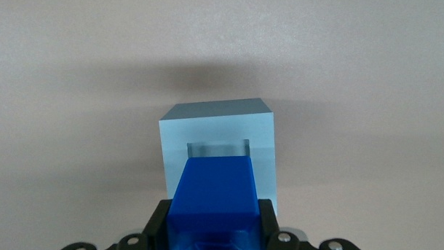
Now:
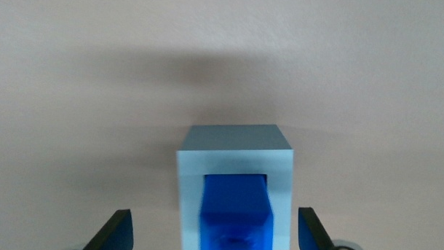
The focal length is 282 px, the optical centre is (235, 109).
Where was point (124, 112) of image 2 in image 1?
[109, 96]
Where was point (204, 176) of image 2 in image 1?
[187, 149]
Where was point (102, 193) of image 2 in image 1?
[93, 179]
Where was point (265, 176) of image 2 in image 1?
[248, 141]
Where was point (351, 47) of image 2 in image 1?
[327, 16]
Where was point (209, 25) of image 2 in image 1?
[186, 4]
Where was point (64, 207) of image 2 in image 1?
[56, 196]
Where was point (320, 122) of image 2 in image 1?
[304, 93]
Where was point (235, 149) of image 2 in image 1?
[215, 116]
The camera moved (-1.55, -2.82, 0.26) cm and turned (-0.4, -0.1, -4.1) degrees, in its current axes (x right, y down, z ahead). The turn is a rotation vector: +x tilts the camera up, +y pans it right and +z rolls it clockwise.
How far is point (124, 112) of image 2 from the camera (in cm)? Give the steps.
Same point in image 1: (109, 96)
Lens distortion: small
Without the rotation = (109, 96) rotated by (0.4, 0.1, 4.1) degrees = (111, 85)
Shift in y = 85 - 112 = -27 px
Pixels from centre = 85 - 109 = -24 px
Depth = (focal length · move down - pixels from centre · move ahead) / shift = (282 · (-2.82) - (-24) · 0.26) / (-27) = (-795.24 - (-6.24)) / (-27) = -789 / (-27) = 29.2 cm
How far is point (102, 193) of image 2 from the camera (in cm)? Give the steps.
Same point in image 1: (93, 179)
Lens distortion: small
Without the rotation = (93, 179) rotated by (0.4, 0.1, 4.1) degrees = (89, 167)
Shift in y = 167 - 193 = -26 px
Pixels from centre = 167 - 109 = 58 px
Depth = (focal length · move down - pixels from centre · move ahead) / shift = (282 · (-2.82) - 58 · 0.26) / (-26) = (-795.24 - 15.08) / (-26) = -810.32 / (-26) = 31.2 cm
